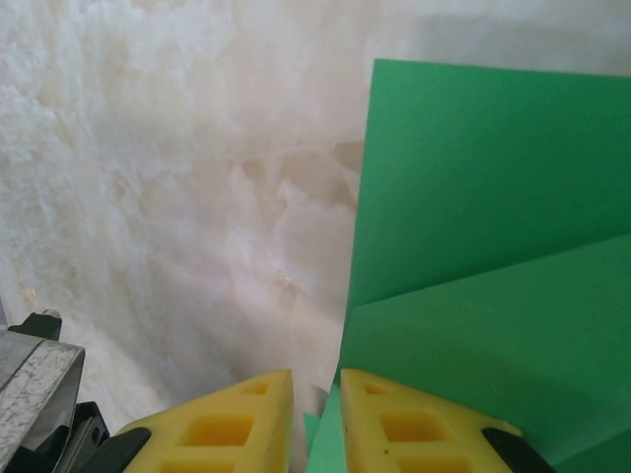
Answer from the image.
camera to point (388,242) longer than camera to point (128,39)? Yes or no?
no
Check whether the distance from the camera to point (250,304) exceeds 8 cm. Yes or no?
yes
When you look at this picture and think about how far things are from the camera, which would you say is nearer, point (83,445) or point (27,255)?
point (83,445)
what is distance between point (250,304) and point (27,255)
approx. 28.3 cm
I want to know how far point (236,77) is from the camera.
approx. 11.2 cm
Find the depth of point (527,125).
approx. 5.6 cm
